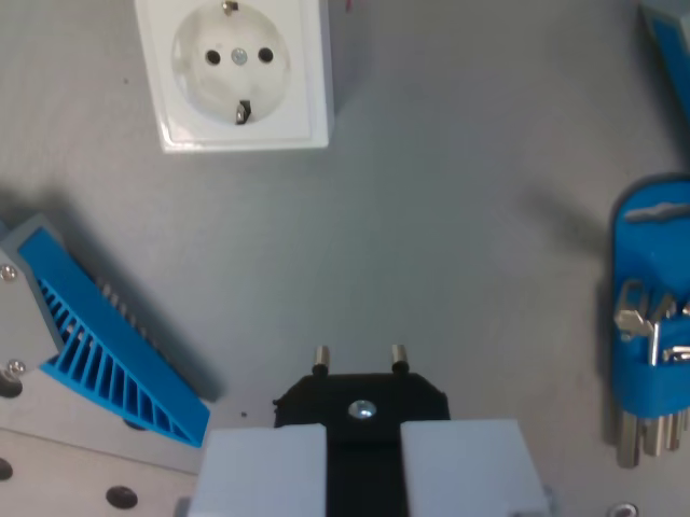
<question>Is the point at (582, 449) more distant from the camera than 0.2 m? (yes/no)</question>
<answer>yes</answer>
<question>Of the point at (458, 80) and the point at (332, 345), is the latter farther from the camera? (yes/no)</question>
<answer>yes</answer>
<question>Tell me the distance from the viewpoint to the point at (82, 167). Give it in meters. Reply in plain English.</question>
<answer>The point at (82, 167) has a depth from the camera of 0.290 m.</answer>
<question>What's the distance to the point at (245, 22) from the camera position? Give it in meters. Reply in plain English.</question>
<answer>In camera coordinates, the point at (245, 22) has a depth of 0.225 m.</answer>
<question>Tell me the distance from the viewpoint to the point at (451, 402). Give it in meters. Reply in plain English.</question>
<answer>The point at (451, 402) is at a depth of 0.344 m.</answer>
